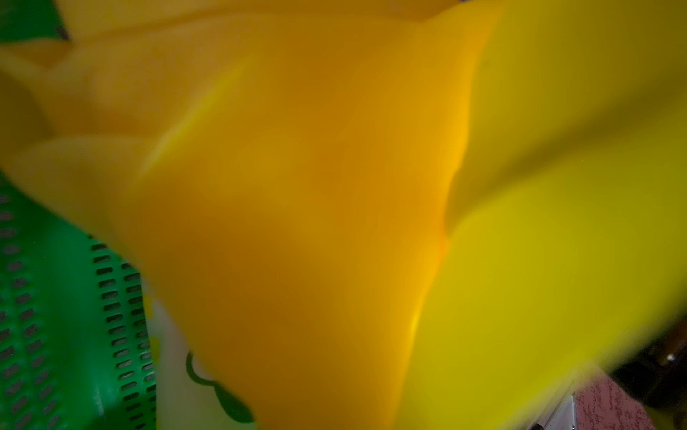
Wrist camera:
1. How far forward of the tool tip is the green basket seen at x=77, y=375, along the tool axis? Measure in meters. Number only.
0.016
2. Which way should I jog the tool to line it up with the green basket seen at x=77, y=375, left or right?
left
